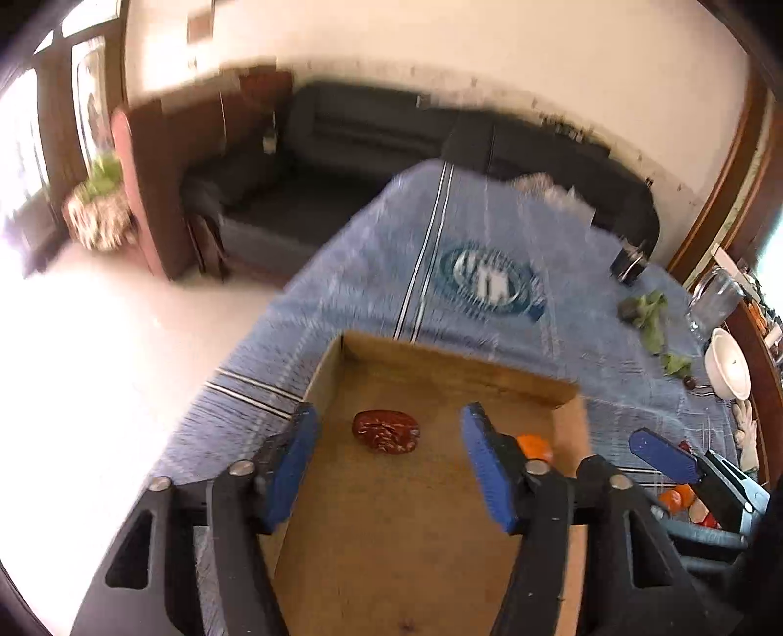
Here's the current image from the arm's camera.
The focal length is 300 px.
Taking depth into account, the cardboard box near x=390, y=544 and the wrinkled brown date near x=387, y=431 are 7.6 cm apart.
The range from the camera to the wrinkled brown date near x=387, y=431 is 18.5 cm.
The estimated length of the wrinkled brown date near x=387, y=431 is 4.4 cm.
